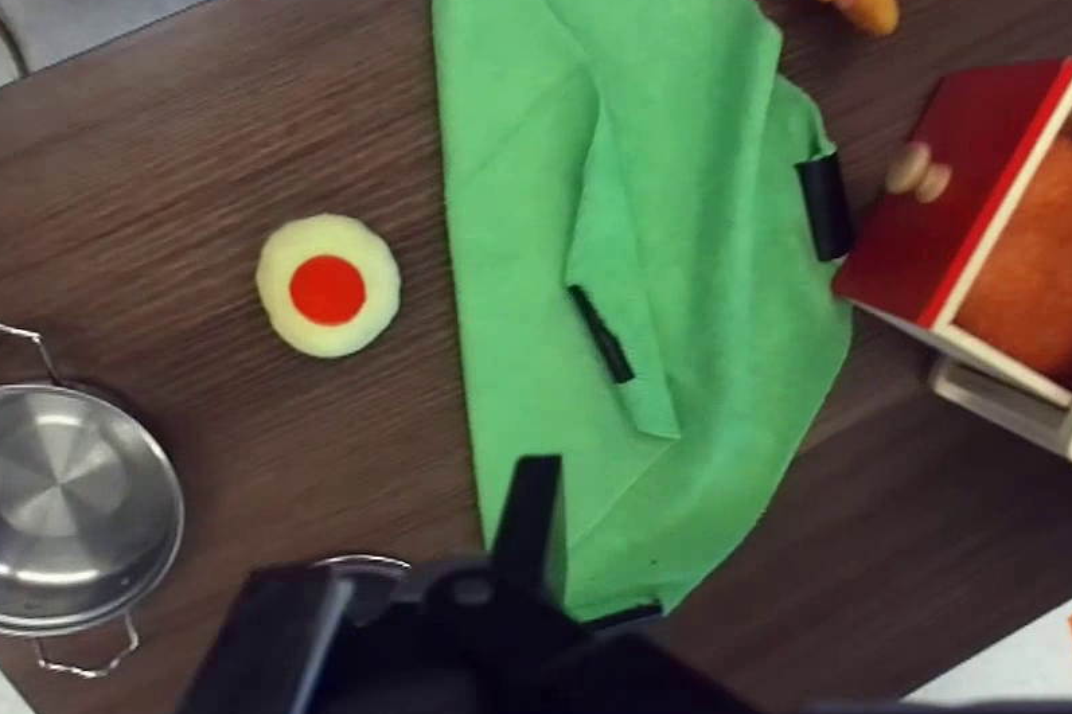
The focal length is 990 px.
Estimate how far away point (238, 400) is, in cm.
40.3
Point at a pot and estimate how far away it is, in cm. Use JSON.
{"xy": [32, 508], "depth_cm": 39.3}
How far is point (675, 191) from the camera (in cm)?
41.7
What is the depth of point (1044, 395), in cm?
39.1
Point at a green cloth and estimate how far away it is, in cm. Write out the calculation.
Pixel: (670, 230)
Edge pixels: (451, 262), (810, 227)
Size in pixels = √((810 - 451)² + (262 - 227)²) = 361 px
Actual size ≈ 15.7 cm
Distance = focal length · actual size / size in pixels = 990 · 15.7 / 361 = 43.1 cm
